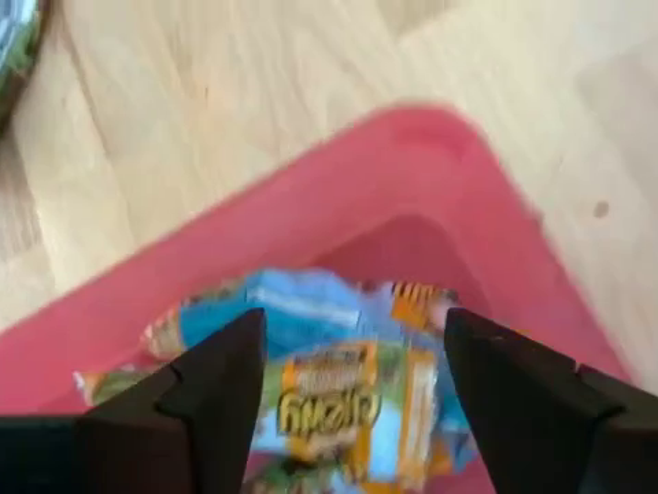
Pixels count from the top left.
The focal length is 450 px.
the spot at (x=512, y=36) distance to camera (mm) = 170
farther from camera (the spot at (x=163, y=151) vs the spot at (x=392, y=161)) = spot at (x=163, y=151)
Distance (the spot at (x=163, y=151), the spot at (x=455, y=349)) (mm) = 161
